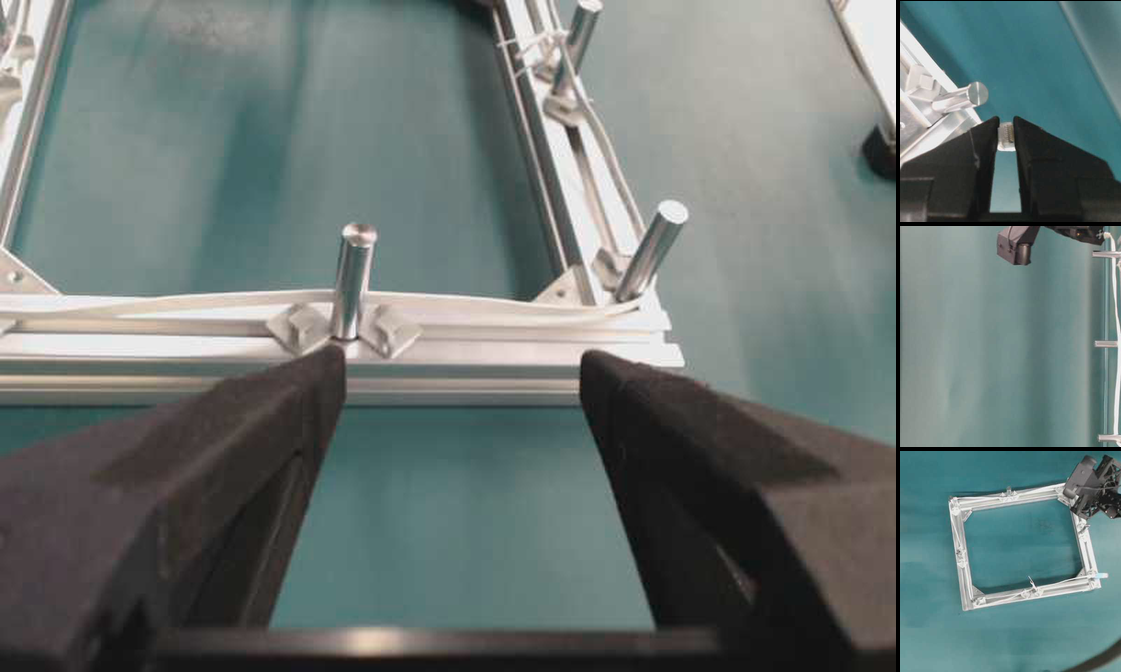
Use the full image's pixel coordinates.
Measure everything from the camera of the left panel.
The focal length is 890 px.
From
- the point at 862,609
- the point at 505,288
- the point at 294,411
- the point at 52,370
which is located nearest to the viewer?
the point at 862,609

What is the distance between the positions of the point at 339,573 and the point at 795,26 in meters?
0.535

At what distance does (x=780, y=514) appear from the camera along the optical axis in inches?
3.46

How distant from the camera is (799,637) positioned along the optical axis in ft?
0.273

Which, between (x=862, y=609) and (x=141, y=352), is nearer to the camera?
(x=862, y=609)

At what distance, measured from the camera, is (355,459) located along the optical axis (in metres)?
0.343

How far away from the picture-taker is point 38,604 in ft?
0.280

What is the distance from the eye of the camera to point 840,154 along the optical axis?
54.3 cm

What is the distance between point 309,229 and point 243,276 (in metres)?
0.043

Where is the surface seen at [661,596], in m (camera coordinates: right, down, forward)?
(0.032, 0.038, 0.126)

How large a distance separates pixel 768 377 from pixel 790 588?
34.7cm

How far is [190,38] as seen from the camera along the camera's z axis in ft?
1.624

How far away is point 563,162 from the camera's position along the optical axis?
0.441 metres

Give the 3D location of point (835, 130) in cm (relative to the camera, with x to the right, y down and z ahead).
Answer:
(25.5, -12.7, 56.0)

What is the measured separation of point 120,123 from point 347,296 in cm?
18.7

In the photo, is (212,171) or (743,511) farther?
(212,171)

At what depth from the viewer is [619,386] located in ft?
0.466
